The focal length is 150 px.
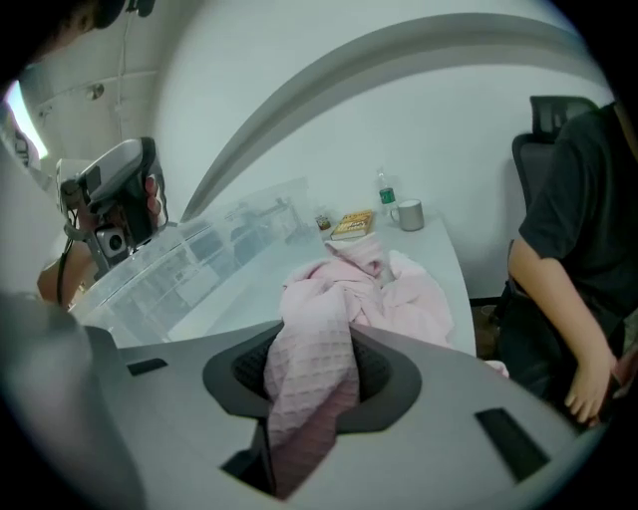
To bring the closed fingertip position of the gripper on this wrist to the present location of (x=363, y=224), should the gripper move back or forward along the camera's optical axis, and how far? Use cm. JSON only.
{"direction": "forward", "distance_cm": 51.2}

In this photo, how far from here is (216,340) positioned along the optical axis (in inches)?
2.64

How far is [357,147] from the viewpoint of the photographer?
2.015 ft

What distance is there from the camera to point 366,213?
72.6 centimetres

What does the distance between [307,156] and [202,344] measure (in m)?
0.888

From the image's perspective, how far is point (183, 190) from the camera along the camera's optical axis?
4.475 ft

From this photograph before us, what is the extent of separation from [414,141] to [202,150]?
137.4cm

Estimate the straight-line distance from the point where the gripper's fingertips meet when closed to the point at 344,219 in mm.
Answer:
722

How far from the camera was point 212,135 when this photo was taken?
29.52 inches

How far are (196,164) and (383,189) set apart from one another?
1.457 metres

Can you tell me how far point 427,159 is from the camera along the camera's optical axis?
500 millimetres

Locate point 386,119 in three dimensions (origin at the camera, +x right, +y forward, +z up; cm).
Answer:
(30.0, 48.1, 55.8)

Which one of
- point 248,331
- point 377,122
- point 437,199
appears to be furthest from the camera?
point 437,199

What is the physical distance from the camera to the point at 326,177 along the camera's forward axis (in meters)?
0.773

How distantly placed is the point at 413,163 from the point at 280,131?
716 millimetres

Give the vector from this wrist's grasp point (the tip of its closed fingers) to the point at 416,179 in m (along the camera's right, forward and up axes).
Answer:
(0.465, 0.467, 0.374)

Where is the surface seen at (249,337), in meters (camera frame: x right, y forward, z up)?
(-0.039, 0.079, -0.052)

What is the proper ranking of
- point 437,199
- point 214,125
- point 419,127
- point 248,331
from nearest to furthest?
point 248,331 < point 419,127 < point 437,199 < point 214,125

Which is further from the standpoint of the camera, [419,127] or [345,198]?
[345,198]

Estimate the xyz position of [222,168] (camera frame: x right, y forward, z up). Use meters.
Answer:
(-0.794, 1.079, 0.700)

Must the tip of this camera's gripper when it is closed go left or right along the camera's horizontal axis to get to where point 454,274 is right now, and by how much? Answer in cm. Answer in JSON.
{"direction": "right", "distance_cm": 31.0}

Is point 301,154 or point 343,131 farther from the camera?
point 301,154

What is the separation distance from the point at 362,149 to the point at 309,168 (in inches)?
12.06

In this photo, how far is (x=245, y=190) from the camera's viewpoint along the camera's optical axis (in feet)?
3.657

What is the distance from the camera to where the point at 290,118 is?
647 mm

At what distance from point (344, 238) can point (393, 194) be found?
0.303 meters
